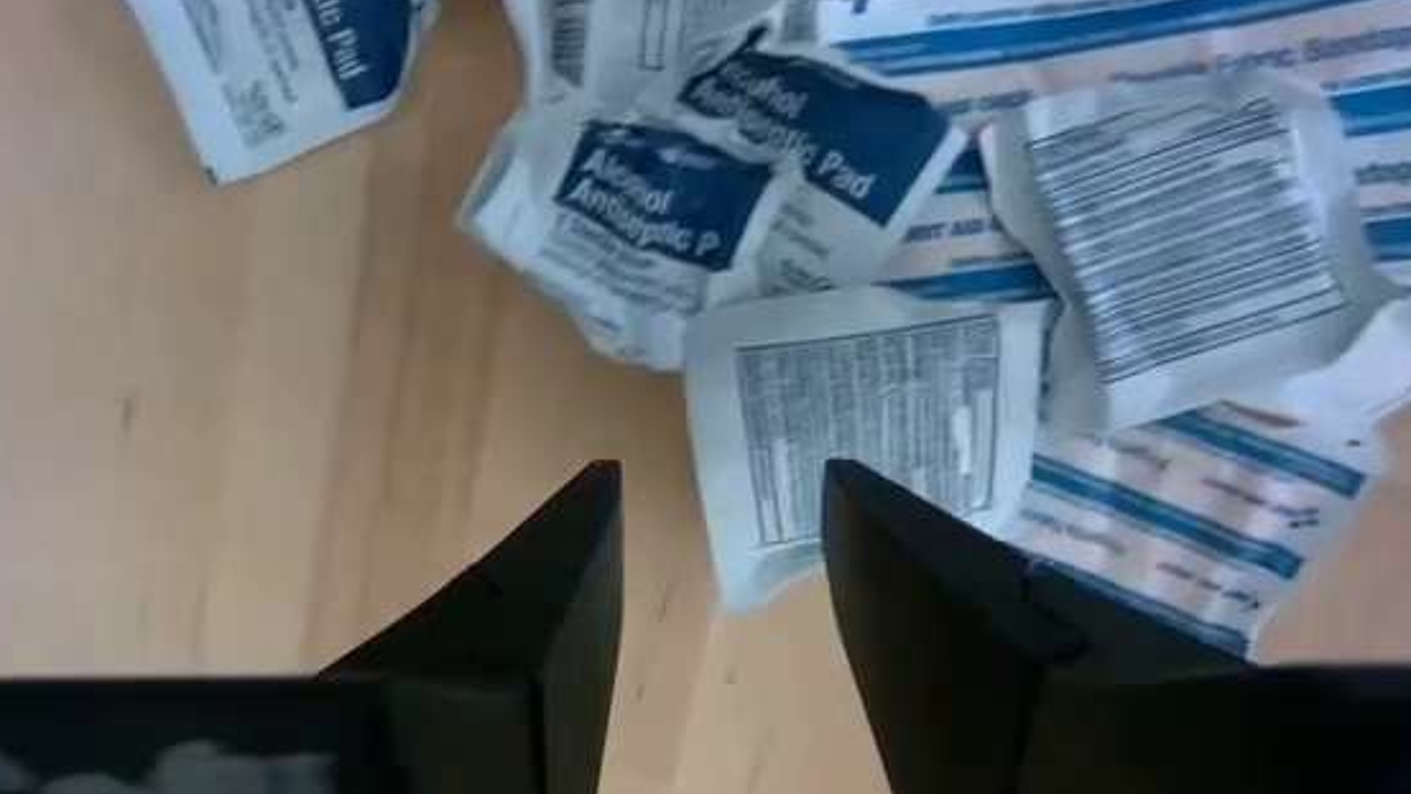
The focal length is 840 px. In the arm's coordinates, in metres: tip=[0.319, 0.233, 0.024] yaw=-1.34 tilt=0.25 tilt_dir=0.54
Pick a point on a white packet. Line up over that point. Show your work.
White packet: at (856, 430)
Spot straight below the gripper: (741, 474)
Error right in the image ≈ 0.016 m
Error up in the image ≈ 0.007 m
Image right, in the arm's axes = (cos(yaw), sin(yaw)) = (cos(-1.34), sin(-1.34)) = (0.229, -0.973)
Image up, in the arm's axes = (-sin(yaw), cos(yaw)) = (0.973, 0.229)
Move = error right × image right + error up × image up = 0.016 × (0.229, -0.973) + 0.007 × (0.973, 0.229) = (0.010, -0.014) m
Target = tip + move = (0.319, 0.233) + (0.010, -0.014) = (0.329, 0.219) m
Distance to move = √(0.010² + (-0.014)²) = 0.017 m
Already lined up (within 0.02 m)? 0.017 < 0.02, so yes
